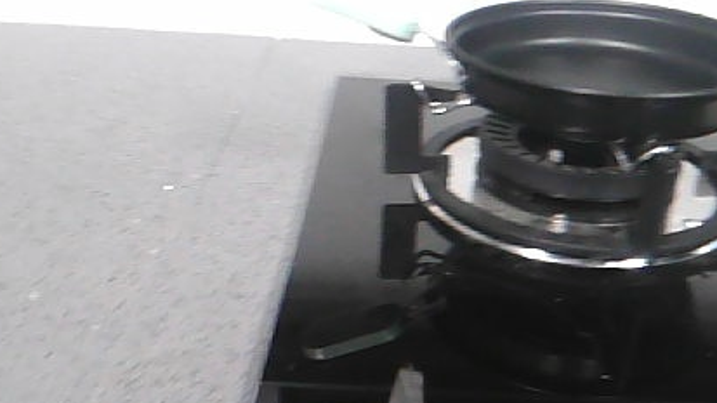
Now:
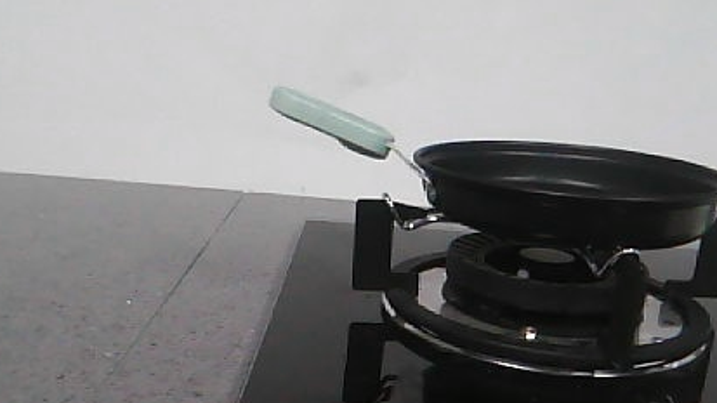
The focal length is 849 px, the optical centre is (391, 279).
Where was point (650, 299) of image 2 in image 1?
[687, 168]
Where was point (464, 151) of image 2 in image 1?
[496, 16]
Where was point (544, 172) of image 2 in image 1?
[581, 35]
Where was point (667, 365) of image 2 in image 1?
[695, 251]
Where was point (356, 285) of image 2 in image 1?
[387, 169]
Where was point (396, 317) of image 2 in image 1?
[427, 201]
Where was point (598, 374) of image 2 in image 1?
[624, 264]
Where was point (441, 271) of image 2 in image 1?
[475, 143]
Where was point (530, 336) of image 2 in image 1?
[558, 225]
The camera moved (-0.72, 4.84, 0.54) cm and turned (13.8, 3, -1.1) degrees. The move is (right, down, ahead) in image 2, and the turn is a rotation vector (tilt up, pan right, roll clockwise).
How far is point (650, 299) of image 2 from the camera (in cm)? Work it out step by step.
Match in image 1: (687, 168)
Lens distortion: small
Corrected for the turn = (687, 168) rotated by (-13.8, -3, 1.1) degrees = (637, 379)
Parallax in y = 379 − 299 = 80 px
Pixels from centre = 379 − 279 = 100 px
Depth = (focal length × move down − pixels from centre × move ahead) / parallax = (849 × 4.84 − 100 × 0.54) / 80 = (4109.16 − 54) / 80 = 4055.16 / 80 = 50.7 cm
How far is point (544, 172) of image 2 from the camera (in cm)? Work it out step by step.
Match in image 1: (581, 35)
Lens distortion: small
Corrected for the turn = (581, 35) rotated by (-13.8, -3, 1.1) degrees = (531, 250)
Parallax in y = 250 − 172 = 78 px
Pixels from centre = 250 − 279 = -29 px
Depth = (focal length × move down − pixels from centre × move ahead) / parallax = (849 × 4.84 − (-29) × 0.54) / 78 = (4109.16 − (-15.66)) / 78 = 4124.82 / 78 = 52.9 cm
